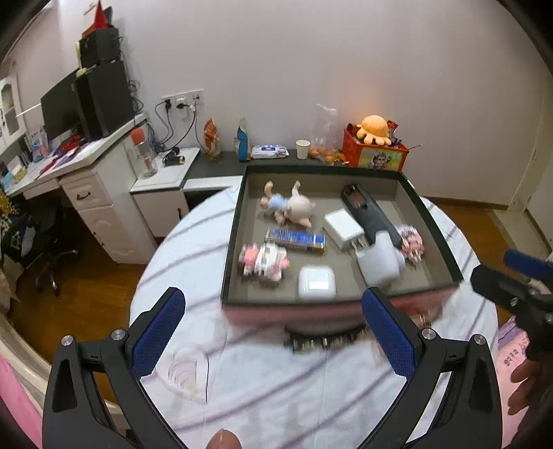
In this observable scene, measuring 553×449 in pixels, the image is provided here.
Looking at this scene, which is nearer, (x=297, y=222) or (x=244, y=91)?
(x=297, y=222)

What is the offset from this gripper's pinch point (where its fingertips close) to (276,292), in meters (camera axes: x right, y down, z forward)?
(0.006, 0.041, 0.109)

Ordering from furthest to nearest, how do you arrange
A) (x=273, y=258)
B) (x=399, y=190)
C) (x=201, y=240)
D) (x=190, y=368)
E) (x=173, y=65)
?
1. (x=173, y=65)
2. (x=399, y=190)
3. (x=201, y=240)
4. (x=273, y=258)
5. (x=190, y=368)

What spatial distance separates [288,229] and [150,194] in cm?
87.9

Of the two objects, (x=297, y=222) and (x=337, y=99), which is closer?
(x=297, y=222)

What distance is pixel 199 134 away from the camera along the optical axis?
42.85 inches

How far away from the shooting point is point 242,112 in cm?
101.1

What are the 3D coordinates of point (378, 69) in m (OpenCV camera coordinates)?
(0.575, -0.847, 0.795)

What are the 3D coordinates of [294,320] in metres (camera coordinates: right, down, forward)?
(0.024, 0.095, 0.202)

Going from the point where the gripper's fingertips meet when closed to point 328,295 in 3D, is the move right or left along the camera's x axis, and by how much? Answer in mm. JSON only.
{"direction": "right", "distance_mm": 62}

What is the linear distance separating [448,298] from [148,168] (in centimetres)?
120.1

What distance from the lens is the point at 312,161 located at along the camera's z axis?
106.8cm

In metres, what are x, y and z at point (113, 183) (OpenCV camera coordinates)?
(-0.713, -0.200, 0.759)

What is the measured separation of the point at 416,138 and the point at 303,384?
4.859ft

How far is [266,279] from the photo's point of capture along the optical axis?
248 mm

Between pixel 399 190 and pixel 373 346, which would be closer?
pixel 373 346

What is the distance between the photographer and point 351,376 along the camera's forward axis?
0.553ft

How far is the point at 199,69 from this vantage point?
2.693 ft

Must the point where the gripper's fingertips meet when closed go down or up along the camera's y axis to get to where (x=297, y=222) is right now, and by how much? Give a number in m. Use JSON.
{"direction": "up", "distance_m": 0.042}

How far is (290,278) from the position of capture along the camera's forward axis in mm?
252

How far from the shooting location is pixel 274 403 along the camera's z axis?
0.15 meters

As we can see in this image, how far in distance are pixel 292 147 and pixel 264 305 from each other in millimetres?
1122

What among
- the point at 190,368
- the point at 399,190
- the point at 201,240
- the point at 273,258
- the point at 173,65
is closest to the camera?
the point at 190,368

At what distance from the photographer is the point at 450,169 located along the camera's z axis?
1212 mm

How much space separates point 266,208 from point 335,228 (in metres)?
0.11

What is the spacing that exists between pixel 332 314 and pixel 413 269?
0.515 ft

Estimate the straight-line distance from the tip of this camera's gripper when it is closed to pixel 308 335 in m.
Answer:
0.11
